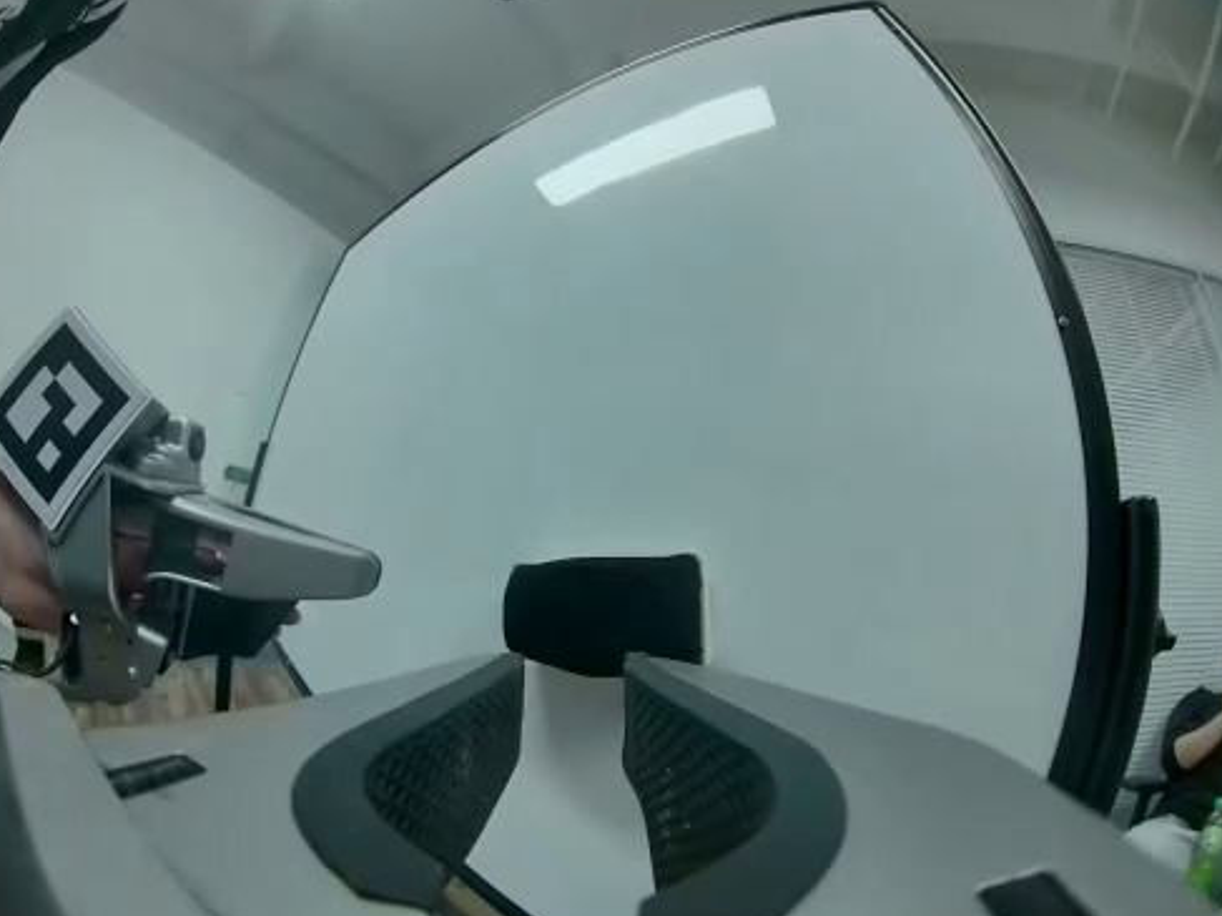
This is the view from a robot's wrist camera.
Query: The small oblong eraser less wide than 5 in? (Y/N)
Result: Y
Query: From where this photo was taken, how far away is the small oblong eraser in inches?
Result: 6.4 in
